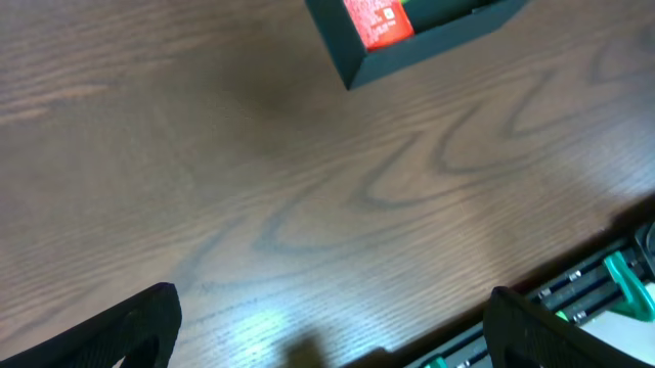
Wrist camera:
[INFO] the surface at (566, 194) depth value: 0.388 m
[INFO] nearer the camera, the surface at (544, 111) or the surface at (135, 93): the surface at (135, 93)
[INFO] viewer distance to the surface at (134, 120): 0.341 m
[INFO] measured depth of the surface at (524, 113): 0.392 m
